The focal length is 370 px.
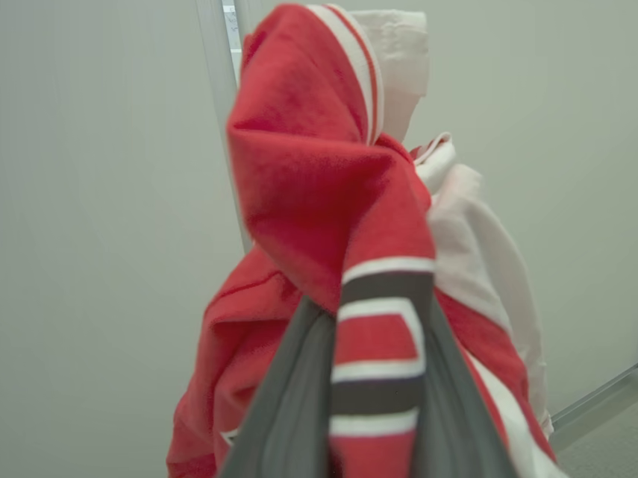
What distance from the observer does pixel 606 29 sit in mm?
672

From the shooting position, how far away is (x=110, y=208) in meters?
0.472

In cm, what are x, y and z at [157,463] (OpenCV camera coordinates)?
(-22.7, 31.7, 54.6)

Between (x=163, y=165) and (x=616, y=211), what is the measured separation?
3.118ft

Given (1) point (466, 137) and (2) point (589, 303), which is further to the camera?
(2) point (589, 303)

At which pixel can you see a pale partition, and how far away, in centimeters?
(28, 185), 44.3 centimeters

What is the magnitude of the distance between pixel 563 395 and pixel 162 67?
1.048m

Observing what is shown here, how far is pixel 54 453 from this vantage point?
502 millimetres

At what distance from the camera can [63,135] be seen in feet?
1.457

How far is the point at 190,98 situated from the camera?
47.8cm

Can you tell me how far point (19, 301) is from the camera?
1.509 feet

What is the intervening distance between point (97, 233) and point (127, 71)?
20.3 cm

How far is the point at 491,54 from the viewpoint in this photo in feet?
1.958

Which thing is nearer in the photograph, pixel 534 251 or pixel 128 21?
pixel 128 21

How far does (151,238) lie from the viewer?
0.492 m

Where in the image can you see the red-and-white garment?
(320, 170)

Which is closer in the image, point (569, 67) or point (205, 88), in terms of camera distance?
point (205, 88)

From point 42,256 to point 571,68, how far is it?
36.85 inches

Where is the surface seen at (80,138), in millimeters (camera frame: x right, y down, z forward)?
(-283, -121, 450)
